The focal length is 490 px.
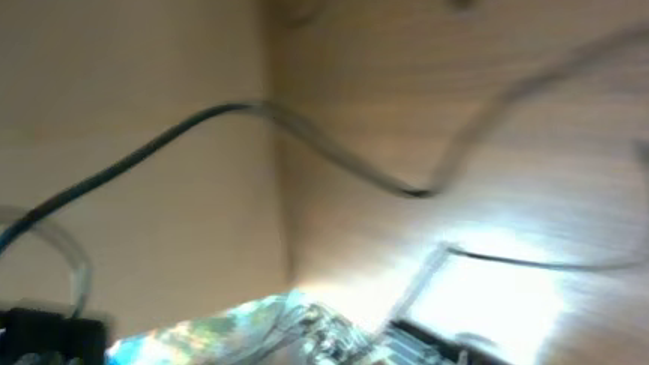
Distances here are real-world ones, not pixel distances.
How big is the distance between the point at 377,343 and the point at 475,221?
31.7cm

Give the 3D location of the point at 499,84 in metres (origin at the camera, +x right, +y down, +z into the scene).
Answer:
(0.173, -0.097, 0.512)

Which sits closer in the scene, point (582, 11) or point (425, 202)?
point (582, 11)

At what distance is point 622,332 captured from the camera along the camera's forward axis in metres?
0.454

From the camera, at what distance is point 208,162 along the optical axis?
2.985 feet

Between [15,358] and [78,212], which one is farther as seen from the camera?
[78,212]

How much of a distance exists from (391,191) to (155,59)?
473 mm

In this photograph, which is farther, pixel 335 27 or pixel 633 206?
pixel 335 27

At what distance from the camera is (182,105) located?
87.1 cm

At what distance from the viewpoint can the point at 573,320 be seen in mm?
492

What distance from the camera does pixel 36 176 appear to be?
2.445 feet

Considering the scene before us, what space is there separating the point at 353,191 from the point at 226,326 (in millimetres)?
2163

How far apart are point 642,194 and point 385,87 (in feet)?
1.069

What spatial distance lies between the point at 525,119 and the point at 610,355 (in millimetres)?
230

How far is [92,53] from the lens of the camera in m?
0.777

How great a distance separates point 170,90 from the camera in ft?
2.807

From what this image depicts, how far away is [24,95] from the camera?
2.386 ft

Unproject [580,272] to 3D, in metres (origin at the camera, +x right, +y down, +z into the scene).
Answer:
(0.235, 0.084, 0.475)

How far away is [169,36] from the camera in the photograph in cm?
84.4

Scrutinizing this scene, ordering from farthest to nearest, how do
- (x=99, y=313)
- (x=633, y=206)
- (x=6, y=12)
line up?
(x=99, y=313) > (x=6, y=12) > (x=633, y=206)

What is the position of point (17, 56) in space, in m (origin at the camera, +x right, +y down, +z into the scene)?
(-0.479, -0.198, 0.717)

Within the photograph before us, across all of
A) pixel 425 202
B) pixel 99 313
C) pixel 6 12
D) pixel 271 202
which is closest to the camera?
pixel 425 202

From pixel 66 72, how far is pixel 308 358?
8.459 feet
